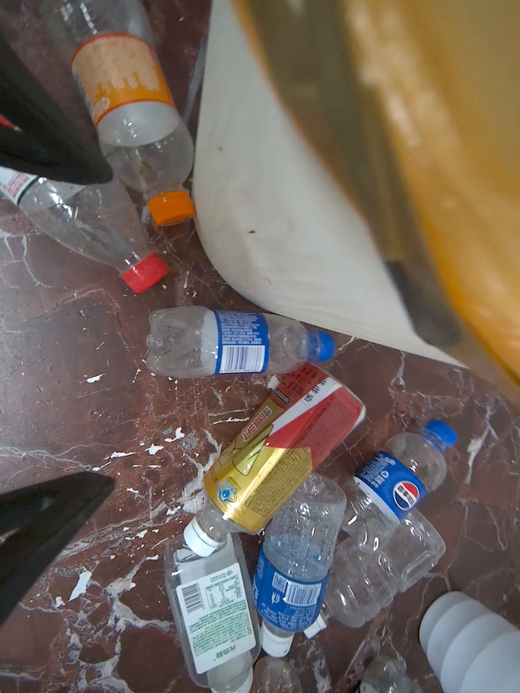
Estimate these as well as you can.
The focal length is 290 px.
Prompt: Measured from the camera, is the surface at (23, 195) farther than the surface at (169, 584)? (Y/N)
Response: N

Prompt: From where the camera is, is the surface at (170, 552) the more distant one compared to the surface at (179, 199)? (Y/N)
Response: Y

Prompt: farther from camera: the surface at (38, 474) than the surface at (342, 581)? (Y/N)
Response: N

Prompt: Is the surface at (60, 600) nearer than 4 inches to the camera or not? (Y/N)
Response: N

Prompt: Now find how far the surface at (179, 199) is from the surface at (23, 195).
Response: 3.5 inches

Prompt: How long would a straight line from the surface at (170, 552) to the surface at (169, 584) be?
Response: 0.9 inches

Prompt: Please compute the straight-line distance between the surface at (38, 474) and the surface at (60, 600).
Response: 4.7 inches

